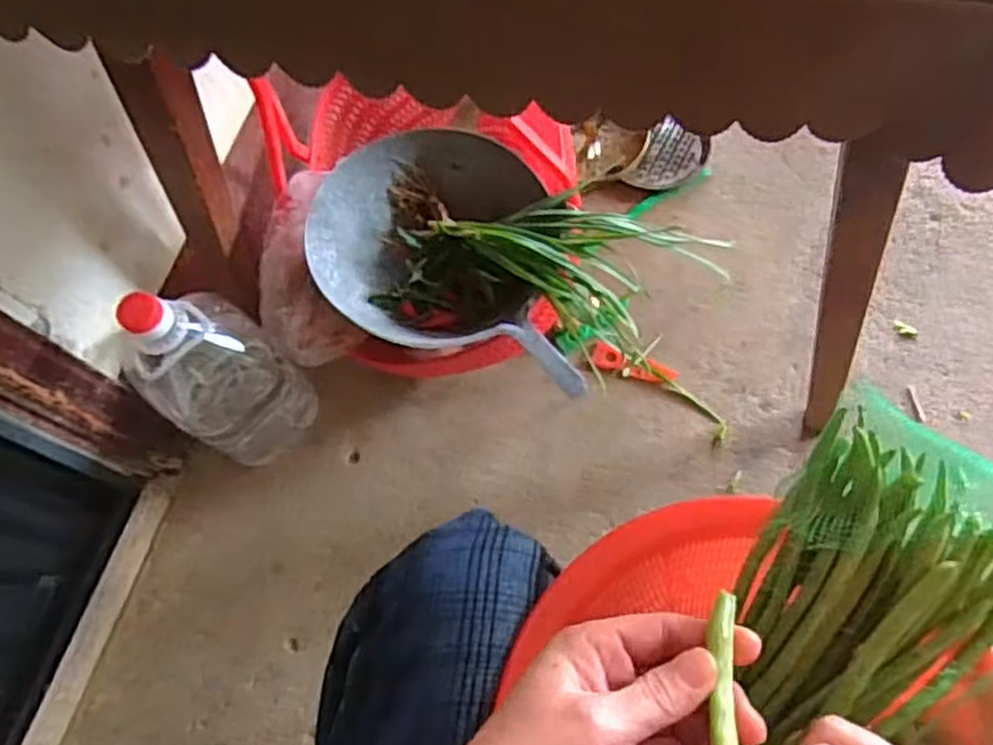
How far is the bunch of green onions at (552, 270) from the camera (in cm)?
79.1
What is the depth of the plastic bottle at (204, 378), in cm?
77.6
